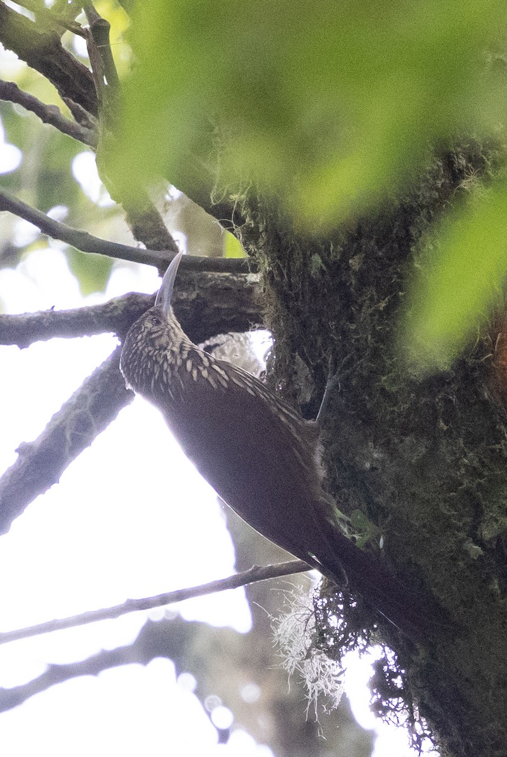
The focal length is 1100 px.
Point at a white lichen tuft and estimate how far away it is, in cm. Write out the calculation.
Location: (307, 652)
Opposite edges: (286, 595), (329, 708)
Size in the image = √((329 - 286)² + (708 - 595)²) = 121 px
Physical size ≈ 5.9 cm
Depth = focal length × physical size / size in the image = 1100 × 5.9 / 121 = 53.6 cm
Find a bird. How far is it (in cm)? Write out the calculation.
Location: (256, 453)
Opposite edges: (138, 319), (417, 637)
Size in the image = √((417 - 138)² + (637 - 319)²) = 423 px
Physical size ≈ 18.0 cm
Depth = focal length × physical size / size in the image = 1100 × 18.0 / 423 = 46.8 cm
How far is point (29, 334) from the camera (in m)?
0.48
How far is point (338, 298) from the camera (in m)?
0.40
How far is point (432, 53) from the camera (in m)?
0.22
